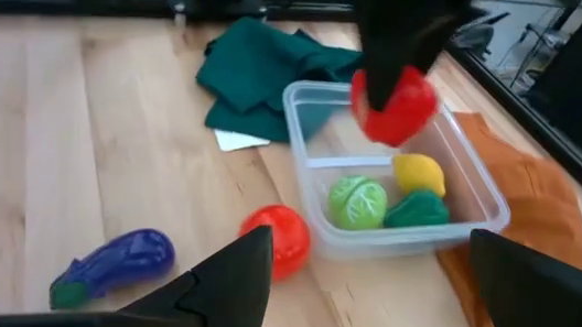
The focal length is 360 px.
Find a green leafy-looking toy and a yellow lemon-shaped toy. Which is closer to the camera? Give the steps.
Green leafy-looking toy: pixel (356, 192), depth ≈ 29.6 cm
Yellow lemon-shaped toy: pixel (418, 172), depth ≈ 33.8 cm
Depths: 29.6 < 33.8
Closer to the camera: green leafy-looking toy
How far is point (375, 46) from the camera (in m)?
0.21
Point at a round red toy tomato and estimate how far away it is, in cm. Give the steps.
Position in the image: (276, 216)
Edges: (258, 210), (301, 267)
Apparent size = √((301 - 258)² + (267 - 210)²) = 71 px
Physical size ≈ 5.2 cm
Distance from the camera = focal length × physical size / apparent size = 360 × 5.2 / 71 = 26.4 cm
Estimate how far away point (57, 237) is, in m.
0.25
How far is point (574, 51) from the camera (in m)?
2.08
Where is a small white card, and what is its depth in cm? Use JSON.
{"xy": [234, 141], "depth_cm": 35.2}
